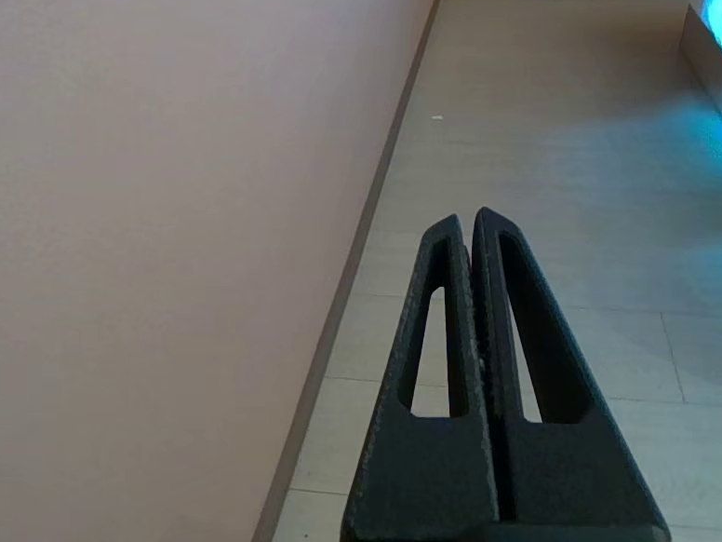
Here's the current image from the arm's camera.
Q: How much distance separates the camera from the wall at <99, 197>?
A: ~0.4 m.
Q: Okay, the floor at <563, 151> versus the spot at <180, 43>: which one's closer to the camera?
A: The spot at <180, 43>.
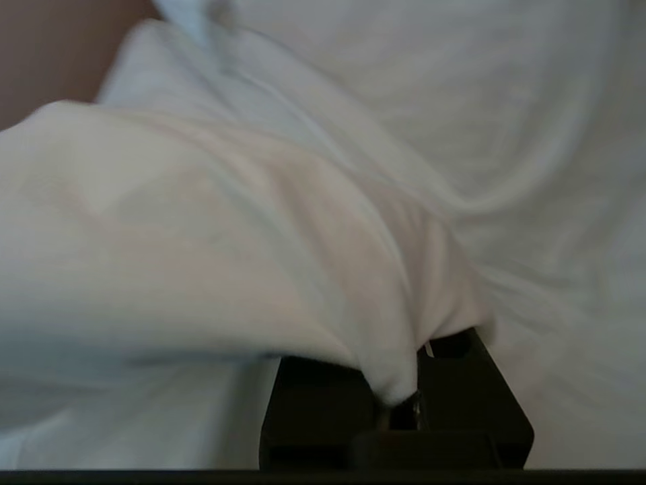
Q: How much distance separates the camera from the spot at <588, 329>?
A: ~0.3 m.
